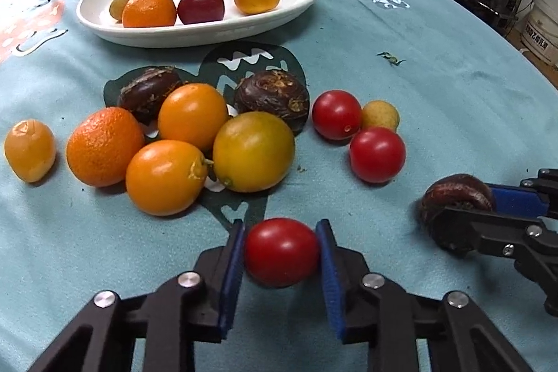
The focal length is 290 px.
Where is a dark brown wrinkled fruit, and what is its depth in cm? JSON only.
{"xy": [278, 93], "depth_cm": 15.6}
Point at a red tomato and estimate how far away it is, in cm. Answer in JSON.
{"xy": [281, 248], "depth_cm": 10.2}
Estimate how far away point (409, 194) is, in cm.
14.9
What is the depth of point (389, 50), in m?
0.238
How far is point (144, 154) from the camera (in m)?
0.115
